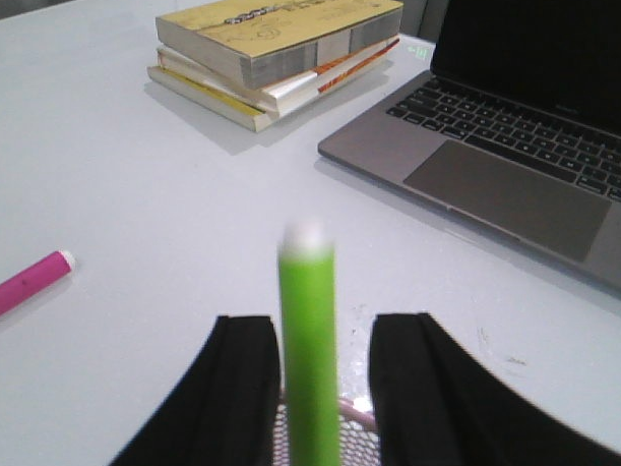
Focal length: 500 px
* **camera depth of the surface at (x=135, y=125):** 453 millimeters.
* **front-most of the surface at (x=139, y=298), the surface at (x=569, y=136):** The surface at (x=139, y=298).
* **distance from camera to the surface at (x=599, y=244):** 349 millimeters.
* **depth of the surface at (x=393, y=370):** 93 millimeters.
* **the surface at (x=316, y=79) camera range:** 472 millimeters.
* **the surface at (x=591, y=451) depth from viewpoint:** 68 millimeters.
